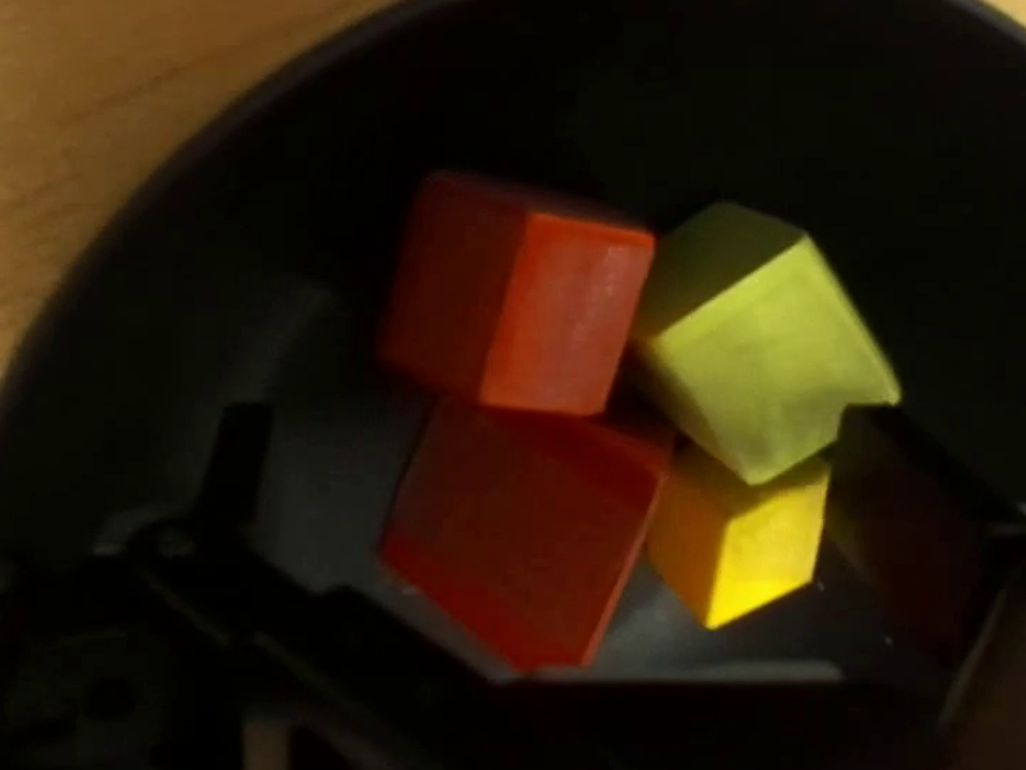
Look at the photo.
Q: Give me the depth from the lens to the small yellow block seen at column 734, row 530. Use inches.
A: It's about 6.4 inches away.
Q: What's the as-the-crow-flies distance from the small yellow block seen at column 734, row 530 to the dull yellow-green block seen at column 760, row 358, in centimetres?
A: ~2.8 centimetres
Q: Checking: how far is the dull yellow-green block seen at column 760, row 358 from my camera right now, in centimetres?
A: Approximately 15.6 centimetres.
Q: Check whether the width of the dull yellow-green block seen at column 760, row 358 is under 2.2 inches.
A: Yes
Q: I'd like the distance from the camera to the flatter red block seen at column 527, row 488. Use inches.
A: 6.2 inches.
